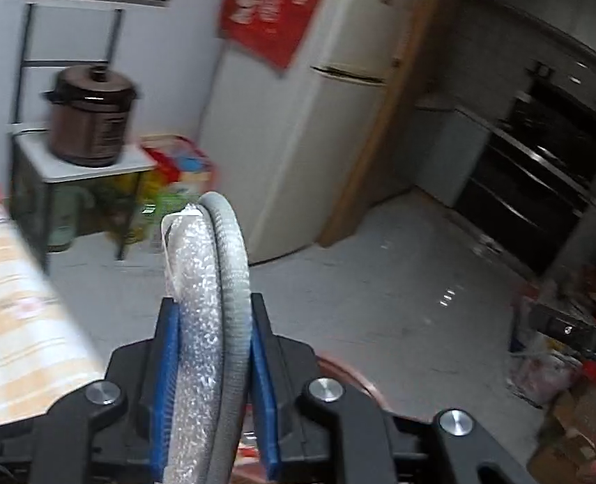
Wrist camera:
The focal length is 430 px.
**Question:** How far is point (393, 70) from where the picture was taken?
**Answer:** The camera is separated from point (393, 70) by 1.65 meters.

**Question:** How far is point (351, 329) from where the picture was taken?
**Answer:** The camera is separated from point (351, 329) by 1.74 meters.

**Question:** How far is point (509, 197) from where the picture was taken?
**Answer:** The camera is separated from point (509, 197) by 2.82 meters.

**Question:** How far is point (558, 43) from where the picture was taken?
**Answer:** The camera is separated from point (558, 43) by 2.63 meters.

